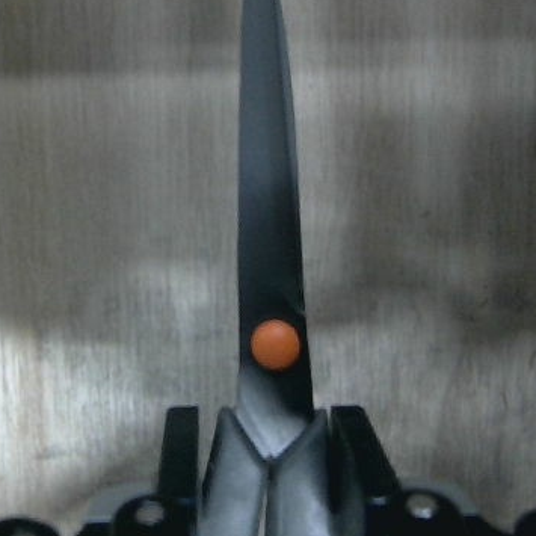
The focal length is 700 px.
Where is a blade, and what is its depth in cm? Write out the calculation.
Position in the image: (275, 406)
Opposite edges: (239, 198), (298, 198)
Size in the image = 298 - 239 = 59 px
Real size ≈ 1.2 cm
Depth = focal length * real size / size in the image = 700 * 1.2 / 59 = 14.2 cm
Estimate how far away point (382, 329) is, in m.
0.174
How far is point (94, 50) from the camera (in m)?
0.164
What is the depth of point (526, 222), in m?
0.172
